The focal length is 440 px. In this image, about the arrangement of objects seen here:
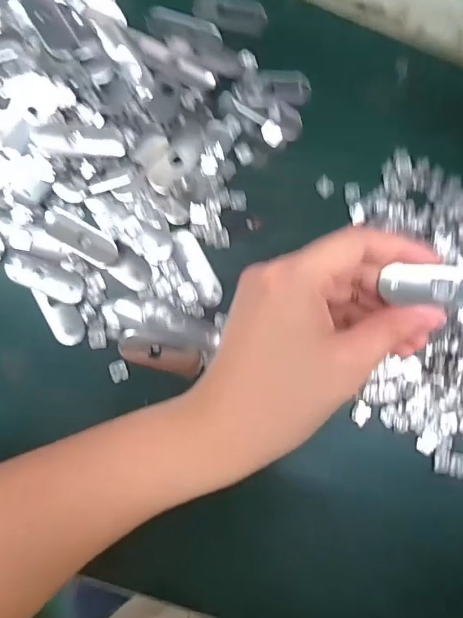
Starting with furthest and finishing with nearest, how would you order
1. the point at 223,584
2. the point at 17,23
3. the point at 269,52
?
1. the point at 223,584
2. the point at 269,52
3. the point at 17,23

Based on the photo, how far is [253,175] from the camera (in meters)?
0.28

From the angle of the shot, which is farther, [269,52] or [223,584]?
[223,584]

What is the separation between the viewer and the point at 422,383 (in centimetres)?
28.0

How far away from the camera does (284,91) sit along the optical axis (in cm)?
28.3

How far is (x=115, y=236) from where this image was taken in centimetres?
26.9

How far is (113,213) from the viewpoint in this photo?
0.27 meters

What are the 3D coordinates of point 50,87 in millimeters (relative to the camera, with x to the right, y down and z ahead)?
(-108, -132, 256)

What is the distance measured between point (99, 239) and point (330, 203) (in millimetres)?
151

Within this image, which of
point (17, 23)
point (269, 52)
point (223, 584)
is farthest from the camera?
point (223, 584)

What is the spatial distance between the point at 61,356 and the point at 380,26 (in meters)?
0.31

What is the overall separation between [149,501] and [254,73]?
261mm

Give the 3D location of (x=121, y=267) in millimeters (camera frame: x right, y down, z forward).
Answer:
(-68, -26, 271)

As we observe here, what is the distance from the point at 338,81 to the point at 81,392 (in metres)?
0.26

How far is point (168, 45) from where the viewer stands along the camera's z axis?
0.28 metres

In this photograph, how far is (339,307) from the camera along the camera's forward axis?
0.695 ft

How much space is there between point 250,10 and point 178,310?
0.21 metres

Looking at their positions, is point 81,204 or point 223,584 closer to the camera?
point 81,204

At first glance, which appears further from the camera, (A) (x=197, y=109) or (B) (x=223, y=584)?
(B) (x=223, y=584)

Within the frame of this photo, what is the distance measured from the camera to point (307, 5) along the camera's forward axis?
29.1 cm

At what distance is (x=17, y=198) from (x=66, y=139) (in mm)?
47

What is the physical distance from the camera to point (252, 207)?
11.14 inches

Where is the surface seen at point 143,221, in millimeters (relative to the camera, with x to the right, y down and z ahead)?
(-55, -55, 272)
